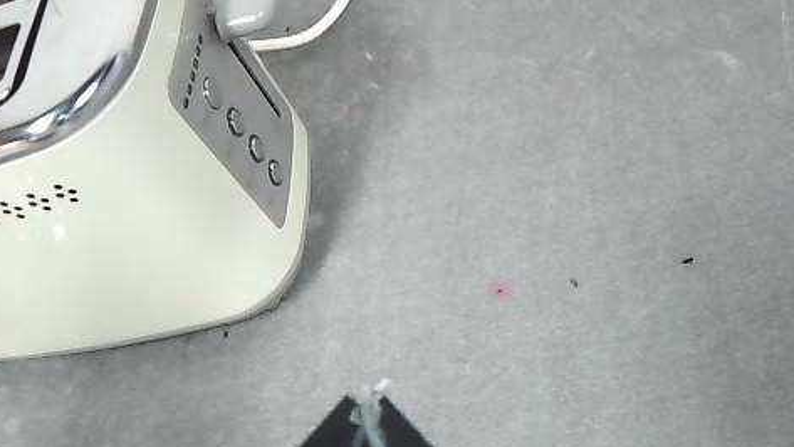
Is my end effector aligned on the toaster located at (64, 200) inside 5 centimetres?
No.

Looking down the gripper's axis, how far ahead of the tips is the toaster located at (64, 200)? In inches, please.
7.3 inches in the pointing direction.

